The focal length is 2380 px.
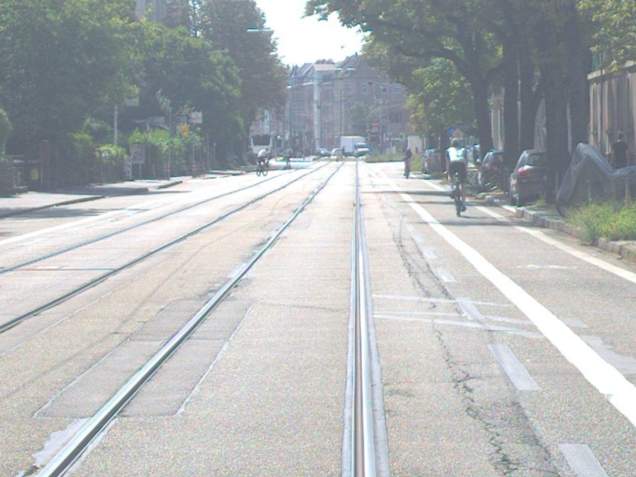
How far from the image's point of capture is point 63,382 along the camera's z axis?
15.5m

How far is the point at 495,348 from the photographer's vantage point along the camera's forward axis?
18.1m

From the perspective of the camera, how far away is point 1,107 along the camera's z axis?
250ft

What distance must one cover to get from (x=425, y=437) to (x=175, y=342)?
6846 millimetres

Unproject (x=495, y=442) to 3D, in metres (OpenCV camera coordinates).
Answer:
(0.91, 1.04, 12.24)

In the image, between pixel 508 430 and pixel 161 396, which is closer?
pixel 508 430

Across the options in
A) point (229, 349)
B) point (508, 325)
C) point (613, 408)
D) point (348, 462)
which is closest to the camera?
point (348, 462)

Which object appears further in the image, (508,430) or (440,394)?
(440,394)

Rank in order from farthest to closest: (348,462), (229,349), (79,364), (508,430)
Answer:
(229,349) > (79,364) > (508,430) > (348,462)

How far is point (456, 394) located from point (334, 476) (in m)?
3.85

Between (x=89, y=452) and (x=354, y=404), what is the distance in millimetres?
2250

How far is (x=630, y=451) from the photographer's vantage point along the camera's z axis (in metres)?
11.8

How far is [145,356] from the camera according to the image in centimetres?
1738

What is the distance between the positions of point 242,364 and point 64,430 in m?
4.00

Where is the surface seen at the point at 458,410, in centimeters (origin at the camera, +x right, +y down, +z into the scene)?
(81, 99, 1383)

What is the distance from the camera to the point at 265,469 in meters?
11.3

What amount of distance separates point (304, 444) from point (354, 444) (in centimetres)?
29

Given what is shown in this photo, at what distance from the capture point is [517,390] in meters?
14.6

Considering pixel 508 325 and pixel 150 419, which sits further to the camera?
pixel 508 325

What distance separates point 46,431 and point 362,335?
6.74 metres

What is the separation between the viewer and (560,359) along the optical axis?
55.9ft

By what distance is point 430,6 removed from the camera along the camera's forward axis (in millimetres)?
78290

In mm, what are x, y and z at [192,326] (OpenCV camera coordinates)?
(-1083, 757, 20639)
